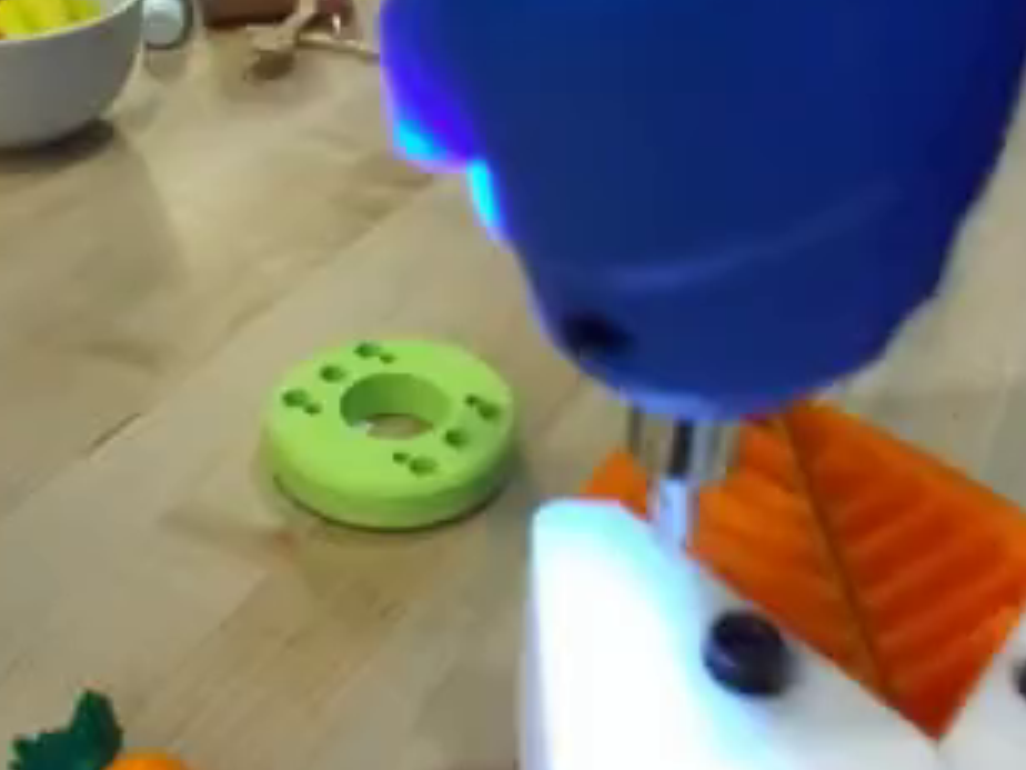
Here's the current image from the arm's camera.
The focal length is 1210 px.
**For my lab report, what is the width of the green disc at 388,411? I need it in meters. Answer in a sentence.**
A grasp on the green disc at 388,411 requires a jaw opening of about 0.085 meters.

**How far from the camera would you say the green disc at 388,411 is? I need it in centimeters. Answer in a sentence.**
From where the picture was taken, the green disc at 388,411 is about 44.4 centimeters away.

